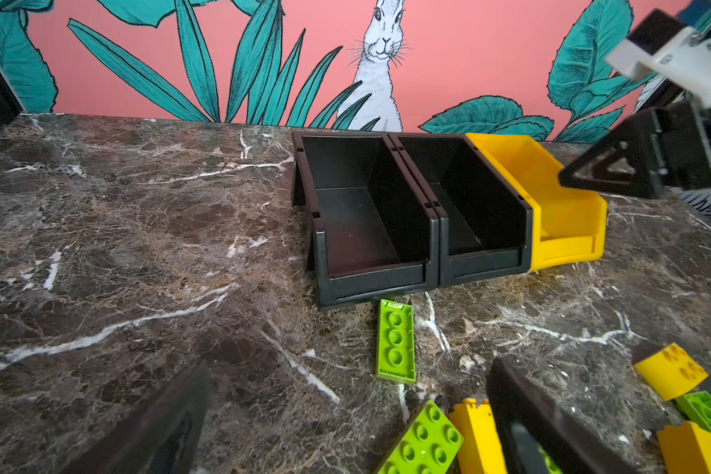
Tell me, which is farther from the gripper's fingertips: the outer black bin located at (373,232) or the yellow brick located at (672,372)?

the yellow brick

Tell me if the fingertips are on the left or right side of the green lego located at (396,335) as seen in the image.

left

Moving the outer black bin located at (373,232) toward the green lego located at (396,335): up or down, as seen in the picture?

down

